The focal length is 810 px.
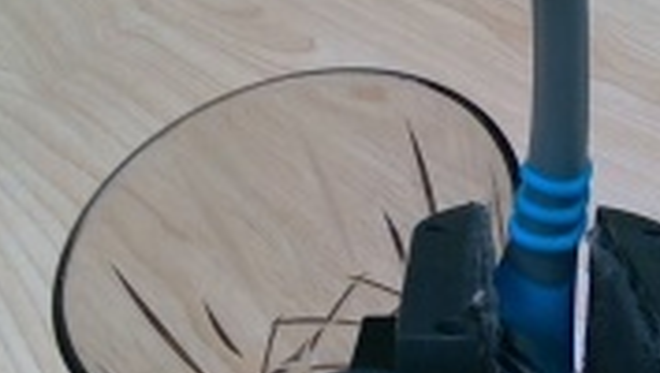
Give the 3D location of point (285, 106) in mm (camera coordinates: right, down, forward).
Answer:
(-8, -15, 161)

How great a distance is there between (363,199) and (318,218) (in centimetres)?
1.1

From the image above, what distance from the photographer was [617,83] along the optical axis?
0.924ft

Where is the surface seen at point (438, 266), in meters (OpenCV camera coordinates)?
(0.012, 0.009, 0.088)

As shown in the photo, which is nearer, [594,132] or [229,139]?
[229,139]

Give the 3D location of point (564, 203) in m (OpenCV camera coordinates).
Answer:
(0.022, 0.002, 0.074)

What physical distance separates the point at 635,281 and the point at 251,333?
119 mm

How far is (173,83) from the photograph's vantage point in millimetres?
352

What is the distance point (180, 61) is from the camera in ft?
1.19

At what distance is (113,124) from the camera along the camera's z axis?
343 millimetres

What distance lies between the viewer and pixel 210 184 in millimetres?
165

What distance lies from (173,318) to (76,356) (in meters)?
0.04

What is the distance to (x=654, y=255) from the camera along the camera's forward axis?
0.278 feet

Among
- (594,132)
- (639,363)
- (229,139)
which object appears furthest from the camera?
(594,132)

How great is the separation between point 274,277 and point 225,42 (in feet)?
0.65

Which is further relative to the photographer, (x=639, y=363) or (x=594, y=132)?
(x=594, y=132)

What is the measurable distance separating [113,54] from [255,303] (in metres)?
0.22

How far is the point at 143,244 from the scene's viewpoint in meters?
0.15

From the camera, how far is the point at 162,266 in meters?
0.16

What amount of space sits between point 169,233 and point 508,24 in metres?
0.20

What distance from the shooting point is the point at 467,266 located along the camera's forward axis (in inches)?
3.44

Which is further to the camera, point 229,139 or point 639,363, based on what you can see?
point 229,139

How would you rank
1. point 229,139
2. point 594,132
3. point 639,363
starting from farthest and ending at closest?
1. point 594,132
2. point 229,139
3. point 639,363
